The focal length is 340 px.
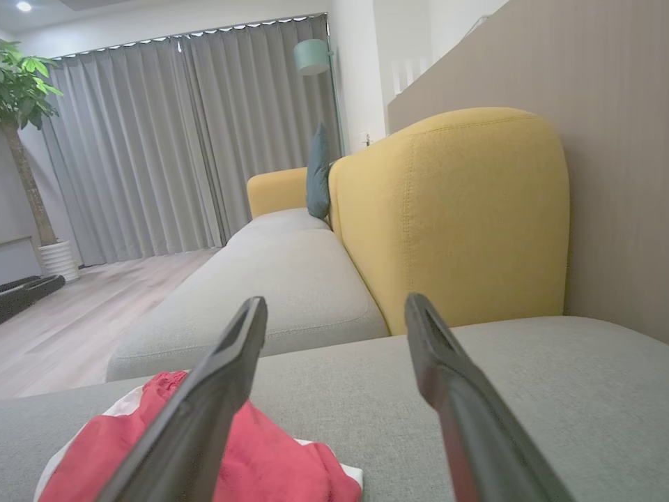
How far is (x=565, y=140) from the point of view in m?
0.61

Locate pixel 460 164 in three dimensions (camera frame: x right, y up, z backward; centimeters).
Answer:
(19.4, 13.2, -54.0)

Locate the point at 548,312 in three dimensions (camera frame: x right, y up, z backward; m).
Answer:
(0.382, -0.109, -0.606)

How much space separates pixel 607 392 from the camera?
308 millimetres

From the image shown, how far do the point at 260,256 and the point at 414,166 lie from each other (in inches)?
28.25

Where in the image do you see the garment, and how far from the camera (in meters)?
(276, 466), 0.224 meters

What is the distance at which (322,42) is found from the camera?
2.99 metres

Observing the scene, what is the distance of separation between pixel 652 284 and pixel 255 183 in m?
2.72

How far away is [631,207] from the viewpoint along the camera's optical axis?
0.49 m

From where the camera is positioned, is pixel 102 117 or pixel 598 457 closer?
pixel 598 457

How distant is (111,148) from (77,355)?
9.017ft

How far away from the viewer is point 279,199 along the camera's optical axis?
2875 mm

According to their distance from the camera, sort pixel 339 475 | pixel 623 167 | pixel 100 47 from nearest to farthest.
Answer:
pixel 339 475 → pixel 623 167 → pixel 100 47

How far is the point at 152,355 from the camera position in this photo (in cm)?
62.3

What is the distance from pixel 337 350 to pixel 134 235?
385.2cm

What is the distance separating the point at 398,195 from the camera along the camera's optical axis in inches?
22.72

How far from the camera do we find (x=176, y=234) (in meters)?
3.69

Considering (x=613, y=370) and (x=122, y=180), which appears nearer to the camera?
(x=613, y=370)
